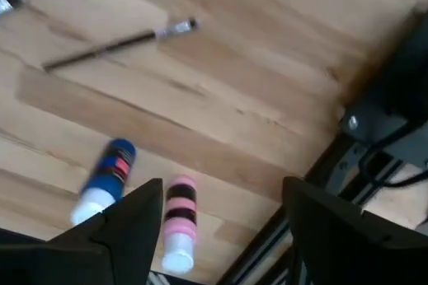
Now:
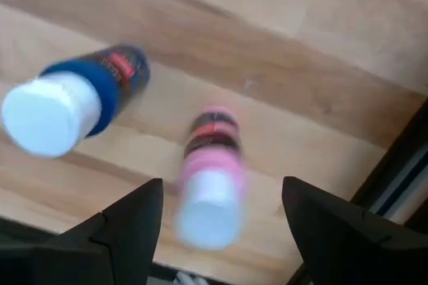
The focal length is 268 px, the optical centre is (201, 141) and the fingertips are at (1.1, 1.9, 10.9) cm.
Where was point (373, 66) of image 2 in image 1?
[271, 160]
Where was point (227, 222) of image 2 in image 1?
[187, 262]
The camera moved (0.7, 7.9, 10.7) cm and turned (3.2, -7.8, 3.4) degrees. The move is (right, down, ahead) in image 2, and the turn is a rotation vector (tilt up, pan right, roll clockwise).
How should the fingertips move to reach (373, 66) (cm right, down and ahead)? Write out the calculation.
Match in image 1: (271, 160)
Lens distortion: small
Corrected for the turn = (271, 160) rotated by (-3.2, 7.8, -3.4) degrees = (314, 171)
Disparity in y = 171 - 66 = 105 px
Pixels from centre = 171 - 141 = 30 px
Depth = (focal length * move down - pixels from centre * move ahead) / disparity = (268 * 7.9 - 30 * 10.7) / 105 = (2117.2 - 321) / 105 = 1796.2 / 105 = 17.1 cm
Right of the camera ~ 11.1 cm
Down from the camera ~ -4.9 cm
From the fingertips = (right, down, depth) - fingertips = (11.1, -4.9, 17.1) - (1.1, 1.9, 10.9) = (10.0, -6.8, 6.2) cm
Between the fingers? no
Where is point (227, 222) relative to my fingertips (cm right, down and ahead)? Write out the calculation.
Match in image 1: (187, 262)
Lens distortion: small
Corrected for the turn = (187, 262) rotated by (-3.2, 7.8, -3.4) degrees = (232, 281)
Disparity in y = 281 - 222 = 59 px
Pixels from centre = 281 - 141 = 140 px
Depth = (focal length * move down - pixels from centre * move ahead) / disparity = (268 * 7.9 - 140 * 10.7) / 59 = (2117.2 - 1498) / 59 = 619.2 / 59 = 10.5 cm
Right of the camera = (x - centre x) * depth / focal length = (227 - 201) * 10.5 / 268 = 1.0 cm
Down from the camera = (y - centre y) * depth / focal length = (222 - 141) * 10.5 / 268 = 3.2 cm
From the fingertips = (right, down, depth) - fingertips = (1.0, 3.2, 10.5) - (1.1, 1.9, 10.9) = (-0.1, 1.3, -0.4) cm
Between the fingers? maybe
